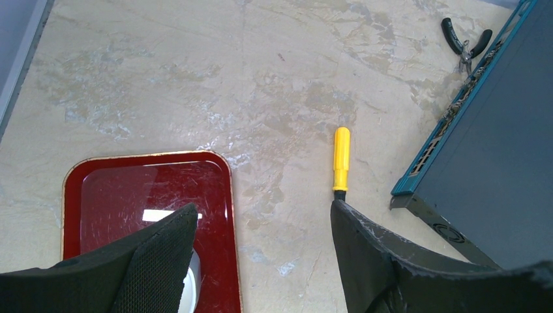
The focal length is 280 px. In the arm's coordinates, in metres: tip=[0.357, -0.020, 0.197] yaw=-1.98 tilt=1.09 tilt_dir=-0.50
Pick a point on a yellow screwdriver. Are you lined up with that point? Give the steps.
Yellow screwdriver: pixel (342, 132)
Spot straight below the gripper: (245, 219)
Error right in the image ≈ 0.117 m
Error up in the image ≈ 0.107 m
Image right, in the arm's axes = (cos(yaw), sin(yaw)) = (cos(-1.98), sin(-1.98)) = (-0.398, -0.917)
Image up, in the arm's axes = (-sin(yaw), cos(yaw)) = (0.917, -0.398)
Move = error right × image right + error up × image up = 0.117 × (-0.398, -0.917) + 0.107 × (0.917, -0.398) = (0.052, -0.150) m
New position = tip + move = (0.357, -0.020) + (0.052, -0.150) = (0.409, -0.170) m
Distance to move = √(0.052² + (-0.150)²) = 0.159 m
Lined up (within 0.02 m)? 0.159 ≥ 0.02, so no
